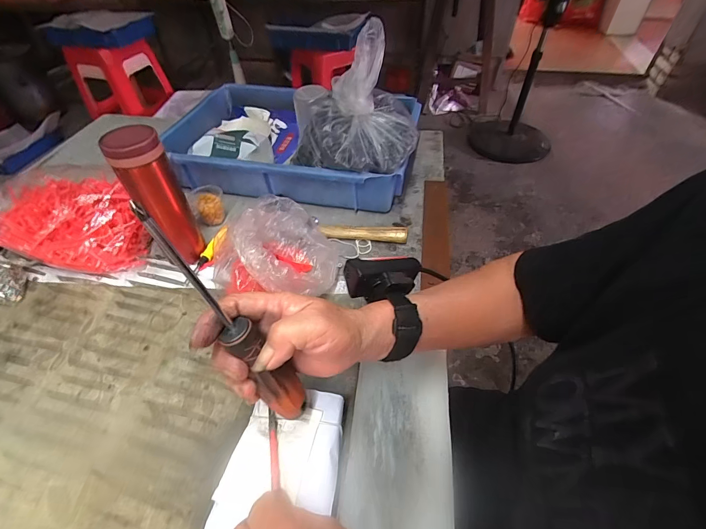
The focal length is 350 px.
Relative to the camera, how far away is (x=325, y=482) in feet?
0.91

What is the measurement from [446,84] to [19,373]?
92.24 inches

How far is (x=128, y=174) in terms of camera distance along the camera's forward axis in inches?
15.66

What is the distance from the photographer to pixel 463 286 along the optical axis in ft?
1.07

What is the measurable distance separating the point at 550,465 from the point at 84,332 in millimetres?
512

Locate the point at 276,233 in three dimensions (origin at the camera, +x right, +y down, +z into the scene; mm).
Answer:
(-103, -41, 471)

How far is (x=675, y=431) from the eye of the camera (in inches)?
6.59

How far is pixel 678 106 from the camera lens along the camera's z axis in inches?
80.78

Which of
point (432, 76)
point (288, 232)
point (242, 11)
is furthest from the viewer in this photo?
point (432, 76)

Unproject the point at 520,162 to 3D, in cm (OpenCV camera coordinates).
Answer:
(85.7, -52.3, 178.6)

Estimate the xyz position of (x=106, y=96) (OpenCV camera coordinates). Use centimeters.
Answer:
(-129.2, -88.2, 182.9)

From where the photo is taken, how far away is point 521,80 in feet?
7.56

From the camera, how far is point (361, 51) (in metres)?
0.47

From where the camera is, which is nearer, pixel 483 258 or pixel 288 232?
pixel 288 232

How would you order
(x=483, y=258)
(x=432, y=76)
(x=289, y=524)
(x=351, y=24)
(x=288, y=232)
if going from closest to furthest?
1. (x=289, y=524)
2. (x=288, y=232)
3. (x=483, y=258)
4. (x=351, y=24)
5. (x=432, y=76)

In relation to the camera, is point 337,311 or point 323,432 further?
point 323,432

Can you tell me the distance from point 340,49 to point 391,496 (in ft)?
6.10

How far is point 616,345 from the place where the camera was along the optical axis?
220 mm

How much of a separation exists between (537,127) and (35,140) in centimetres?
287.8

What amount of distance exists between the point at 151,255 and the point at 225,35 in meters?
1.94

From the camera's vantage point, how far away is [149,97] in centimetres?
201.5

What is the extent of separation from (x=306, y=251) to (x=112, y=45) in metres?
1.87

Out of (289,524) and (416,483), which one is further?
(416,483)
